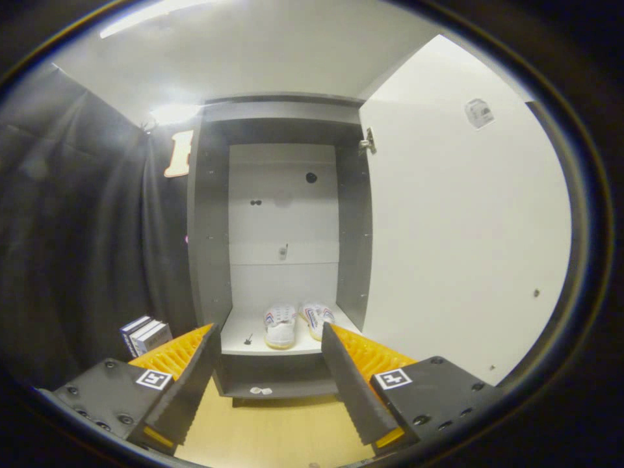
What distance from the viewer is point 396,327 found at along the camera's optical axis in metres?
0.32

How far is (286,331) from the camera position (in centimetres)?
38.0

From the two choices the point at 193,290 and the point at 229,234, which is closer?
the point at 193,290

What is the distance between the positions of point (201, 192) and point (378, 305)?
1.434ft

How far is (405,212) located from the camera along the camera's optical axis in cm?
33.4

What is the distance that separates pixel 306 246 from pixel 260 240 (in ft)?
0.47

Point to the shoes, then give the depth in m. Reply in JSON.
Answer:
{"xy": [281, 329], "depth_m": 0.379}

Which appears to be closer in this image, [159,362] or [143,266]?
[159,362]

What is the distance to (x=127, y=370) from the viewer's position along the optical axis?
46mm

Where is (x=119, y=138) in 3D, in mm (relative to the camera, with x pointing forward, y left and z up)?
(563, 834, 529)

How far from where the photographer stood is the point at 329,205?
66.7cm

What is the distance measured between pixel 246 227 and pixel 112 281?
63.8 centimetres

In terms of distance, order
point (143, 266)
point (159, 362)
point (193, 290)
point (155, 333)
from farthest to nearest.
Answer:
point (143, 266) > point (155, 333) > point (193, 290) > point (159, 362)

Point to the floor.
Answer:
[273, 435]

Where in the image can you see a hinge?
[368,142]

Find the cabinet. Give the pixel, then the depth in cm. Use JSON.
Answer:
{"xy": [280, 247], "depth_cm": 64.7}

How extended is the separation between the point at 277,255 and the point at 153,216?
1.934ft

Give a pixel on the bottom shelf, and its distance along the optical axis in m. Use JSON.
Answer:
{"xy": [254, 338], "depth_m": 0.408}

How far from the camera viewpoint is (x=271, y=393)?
1.263 ft

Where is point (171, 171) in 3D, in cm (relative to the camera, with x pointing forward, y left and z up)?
(75.3, 60.5, 33.1)

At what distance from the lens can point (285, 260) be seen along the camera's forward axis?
650mm

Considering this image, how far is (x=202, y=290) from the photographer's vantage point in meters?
0.35
